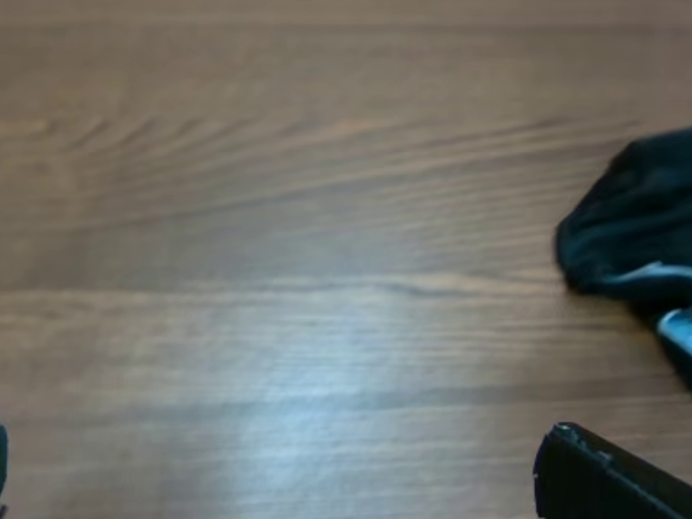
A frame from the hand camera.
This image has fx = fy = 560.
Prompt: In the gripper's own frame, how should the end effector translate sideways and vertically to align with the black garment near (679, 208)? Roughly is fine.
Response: right by 275mm and down by 73mm

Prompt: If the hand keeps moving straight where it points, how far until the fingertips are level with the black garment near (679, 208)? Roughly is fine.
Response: 281mm

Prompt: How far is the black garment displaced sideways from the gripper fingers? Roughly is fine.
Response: right by 275mm

